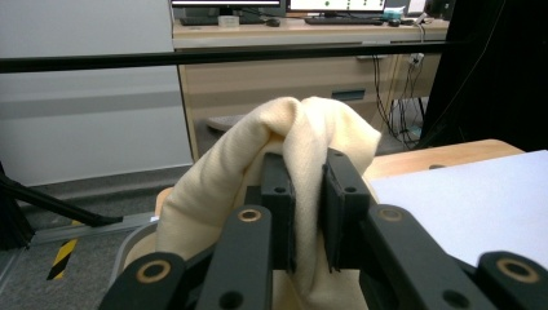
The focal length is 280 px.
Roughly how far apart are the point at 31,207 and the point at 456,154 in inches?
69.25

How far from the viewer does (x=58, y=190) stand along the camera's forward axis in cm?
139.1

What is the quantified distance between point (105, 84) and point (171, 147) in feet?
1.340

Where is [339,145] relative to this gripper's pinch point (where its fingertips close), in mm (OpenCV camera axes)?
(19, -12, 11)

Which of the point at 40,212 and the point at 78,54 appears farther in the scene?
the point at 40,212

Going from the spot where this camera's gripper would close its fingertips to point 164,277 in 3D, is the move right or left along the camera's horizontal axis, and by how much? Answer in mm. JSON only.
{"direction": "left", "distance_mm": 32}

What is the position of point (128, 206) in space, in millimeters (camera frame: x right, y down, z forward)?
(-712, 248, 1364)

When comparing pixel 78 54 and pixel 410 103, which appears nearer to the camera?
pixel 78 54

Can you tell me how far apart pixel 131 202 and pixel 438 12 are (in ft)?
7.918

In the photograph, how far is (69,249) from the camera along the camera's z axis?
1150 millimetres

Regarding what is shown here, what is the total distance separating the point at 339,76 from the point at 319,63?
5.81 inches

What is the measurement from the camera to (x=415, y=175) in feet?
1.704

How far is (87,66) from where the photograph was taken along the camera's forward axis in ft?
3.019

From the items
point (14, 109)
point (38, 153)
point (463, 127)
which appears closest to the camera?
point (14, 109)

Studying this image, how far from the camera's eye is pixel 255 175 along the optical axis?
4.34 inches

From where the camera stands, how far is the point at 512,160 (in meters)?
0.569

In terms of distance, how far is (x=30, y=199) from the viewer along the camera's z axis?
1103 mm

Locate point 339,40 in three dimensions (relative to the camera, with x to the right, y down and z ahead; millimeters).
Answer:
(331, -585, 1427)

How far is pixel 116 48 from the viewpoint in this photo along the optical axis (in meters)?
1.145

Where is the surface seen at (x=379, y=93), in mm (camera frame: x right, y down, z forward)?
(627, -368, 1673)

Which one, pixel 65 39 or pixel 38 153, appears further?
pixel 38 153

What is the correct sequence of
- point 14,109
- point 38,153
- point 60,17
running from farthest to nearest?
point 38,153 → point 14,109 → point 60,17

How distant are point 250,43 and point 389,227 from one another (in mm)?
1329

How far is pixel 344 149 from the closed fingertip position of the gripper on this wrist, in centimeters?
2.7

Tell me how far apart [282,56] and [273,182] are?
1079 millimetres

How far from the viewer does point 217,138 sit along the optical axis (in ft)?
6.201

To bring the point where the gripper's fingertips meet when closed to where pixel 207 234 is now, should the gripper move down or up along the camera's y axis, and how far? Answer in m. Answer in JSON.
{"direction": "down", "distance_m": 0.034}
